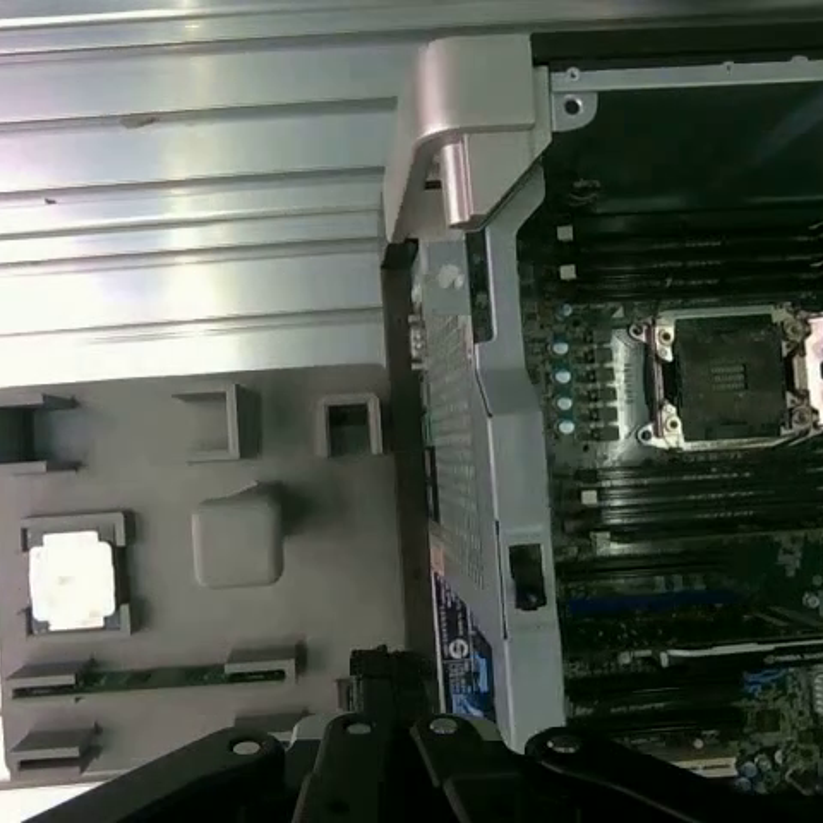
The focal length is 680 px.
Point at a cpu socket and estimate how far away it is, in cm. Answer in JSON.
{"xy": [732, 376], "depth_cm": 35.7}
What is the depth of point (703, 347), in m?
0.358
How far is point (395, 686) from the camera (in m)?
0.136
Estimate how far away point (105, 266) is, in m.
0.372
